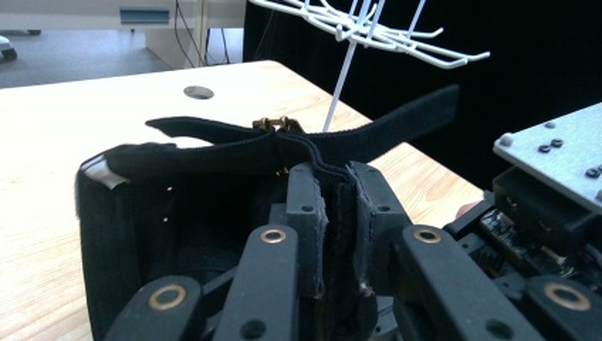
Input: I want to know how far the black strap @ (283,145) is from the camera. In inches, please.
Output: 5.2 in
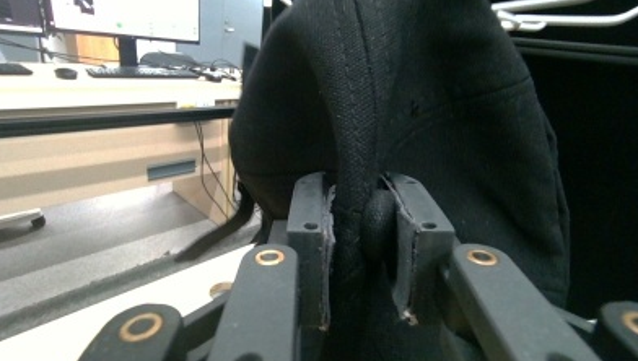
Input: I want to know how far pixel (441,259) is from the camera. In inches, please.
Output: 3.1 in
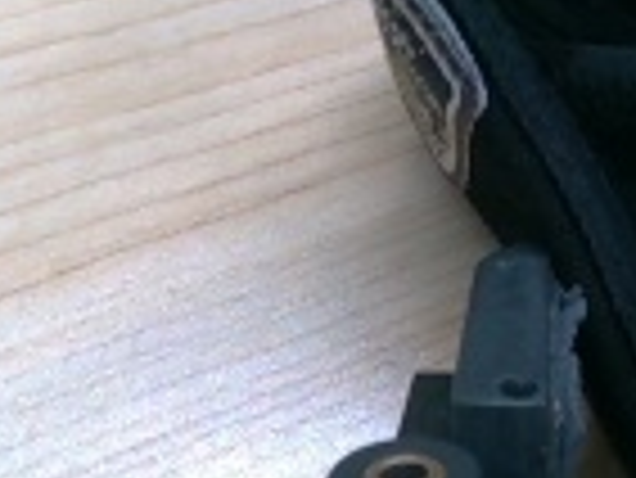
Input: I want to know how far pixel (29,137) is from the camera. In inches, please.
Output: 5.8 in
